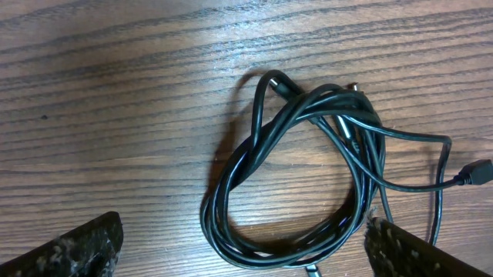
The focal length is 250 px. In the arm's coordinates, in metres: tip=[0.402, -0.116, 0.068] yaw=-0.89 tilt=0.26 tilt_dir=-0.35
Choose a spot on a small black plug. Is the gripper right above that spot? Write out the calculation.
Small black plug: pixel (476, 172)
Spot straight below the gripper: (225, 168)
Error right in the image ≈ 0.190 m
Error up in the image ≈ -0.021 m
Image right, in the arm's axes = (cos(yaw), sin(yaw)) = (cos(-0.89), sin(-0.89)) = (0.629, -0.777)
Image up, in the arm's axes = (-sin(yaw), cos(yaw)) = (0.777, 0.629)
Move = error right · image right + error up · image up = 0.190 · (0.629, -0.777) + (-0.021) · (0.777, 0.629) = (0.103, -0.161) m
Goal = tip + move = (0.402, -0.116) + (0.103, -0.161) = (0.505, -0.277) m
Length of the move = √(0.103² + (-0.161)²) = 0.191 m
Lined up (within 0.02 m)? 0.191 ≥ 0.02, so no
